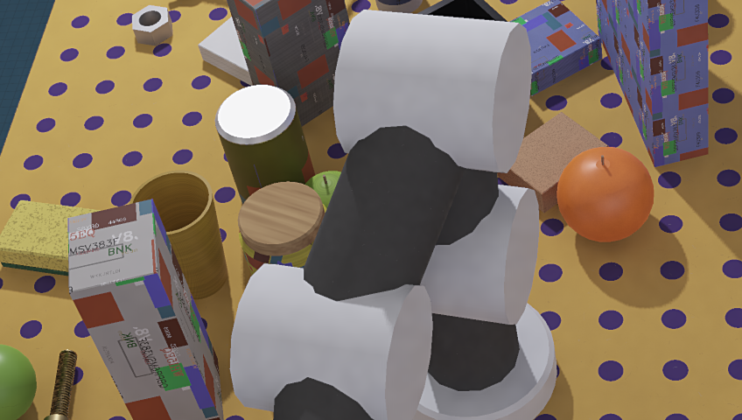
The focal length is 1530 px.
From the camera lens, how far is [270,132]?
1.35m

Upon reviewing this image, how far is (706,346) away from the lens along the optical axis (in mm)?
1258

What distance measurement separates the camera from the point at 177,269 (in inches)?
48.03

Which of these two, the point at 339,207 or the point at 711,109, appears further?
the point at 711,109

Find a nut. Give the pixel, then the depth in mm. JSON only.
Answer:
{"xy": [152, 25], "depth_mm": 1614}

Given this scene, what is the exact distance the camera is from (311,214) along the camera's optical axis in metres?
1.28

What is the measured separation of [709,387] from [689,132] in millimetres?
252

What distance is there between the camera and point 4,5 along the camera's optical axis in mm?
3052

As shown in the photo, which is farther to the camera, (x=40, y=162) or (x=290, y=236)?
(x=40, y=162)

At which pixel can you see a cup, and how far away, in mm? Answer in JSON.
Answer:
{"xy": [198, 237], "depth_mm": 1315}

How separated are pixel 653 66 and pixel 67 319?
0.57 m

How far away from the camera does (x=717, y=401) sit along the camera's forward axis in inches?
48.09

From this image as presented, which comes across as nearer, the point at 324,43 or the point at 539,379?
the point at 539,379

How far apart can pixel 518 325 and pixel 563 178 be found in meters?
0.15

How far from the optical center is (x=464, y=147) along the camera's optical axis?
3.347 ft

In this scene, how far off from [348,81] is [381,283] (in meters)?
0.14

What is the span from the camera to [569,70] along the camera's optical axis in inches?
58.42

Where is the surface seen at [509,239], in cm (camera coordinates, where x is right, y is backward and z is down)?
(9.9, -108.8, 2.1)

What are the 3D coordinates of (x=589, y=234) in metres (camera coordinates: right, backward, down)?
(0.188, -1.316, 0.021)
